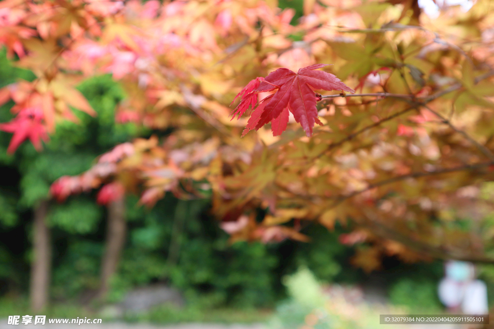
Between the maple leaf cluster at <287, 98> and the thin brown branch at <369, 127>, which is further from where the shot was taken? the thin brown branch
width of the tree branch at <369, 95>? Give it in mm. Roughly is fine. 2 mm
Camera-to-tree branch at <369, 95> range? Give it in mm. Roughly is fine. 270 mm
